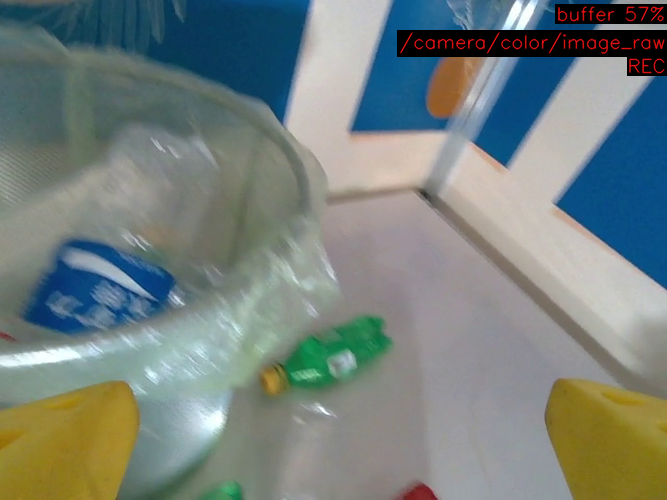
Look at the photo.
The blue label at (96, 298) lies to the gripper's left.
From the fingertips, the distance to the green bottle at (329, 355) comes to 14 inches.
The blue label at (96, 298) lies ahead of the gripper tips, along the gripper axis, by 4 inches.
